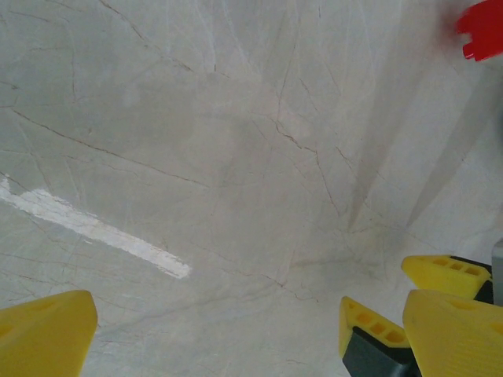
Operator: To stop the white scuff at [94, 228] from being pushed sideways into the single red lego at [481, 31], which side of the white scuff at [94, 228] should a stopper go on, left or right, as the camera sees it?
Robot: right
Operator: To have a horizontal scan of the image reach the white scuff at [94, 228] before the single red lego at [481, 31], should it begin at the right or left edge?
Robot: left
